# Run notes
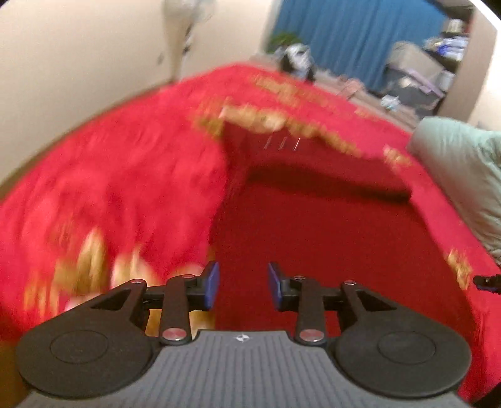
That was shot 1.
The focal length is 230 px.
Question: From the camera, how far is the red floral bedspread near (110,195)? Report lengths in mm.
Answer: 281 mm.

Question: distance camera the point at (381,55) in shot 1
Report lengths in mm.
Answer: 1916 mm.

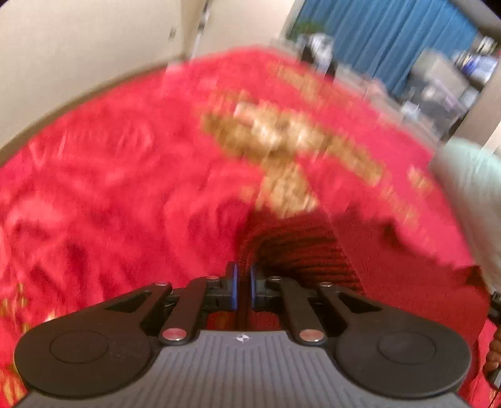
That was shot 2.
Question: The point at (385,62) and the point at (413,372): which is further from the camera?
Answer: The point at (385,62).

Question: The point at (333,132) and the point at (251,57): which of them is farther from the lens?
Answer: The point at (251,57).

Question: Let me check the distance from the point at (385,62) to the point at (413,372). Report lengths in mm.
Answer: 2857 mm.

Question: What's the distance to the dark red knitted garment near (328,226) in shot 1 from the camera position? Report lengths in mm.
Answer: 334 mm.

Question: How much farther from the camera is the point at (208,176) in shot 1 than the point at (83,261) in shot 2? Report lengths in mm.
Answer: 191 mm.

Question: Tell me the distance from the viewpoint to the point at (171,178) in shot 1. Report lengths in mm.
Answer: 341 mm.

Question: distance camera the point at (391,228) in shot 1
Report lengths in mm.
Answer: 374 mm.

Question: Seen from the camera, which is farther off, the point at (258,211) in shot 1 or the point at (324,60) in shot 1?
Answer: The point at (324,60) in shot 1.

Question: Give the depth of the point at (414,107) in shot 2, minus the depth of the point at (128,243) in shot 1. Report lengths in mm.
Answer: 1338 mm.

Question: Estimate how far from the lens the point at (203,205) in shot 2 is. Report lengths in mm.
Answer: 279 mm.

